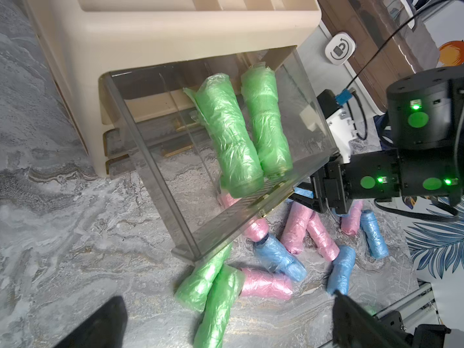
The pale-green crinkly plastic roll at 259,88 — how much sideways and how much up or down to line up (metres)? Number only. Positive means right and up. (0.029, 0.069)
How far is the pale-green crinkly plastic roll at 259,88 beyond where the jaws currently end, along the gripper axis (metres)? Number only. 0.184
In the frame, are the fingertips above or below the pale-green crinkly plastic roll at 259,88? below
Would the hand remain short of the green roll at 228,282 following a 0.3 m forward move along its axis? no
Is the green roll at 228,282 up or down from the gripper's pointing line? down
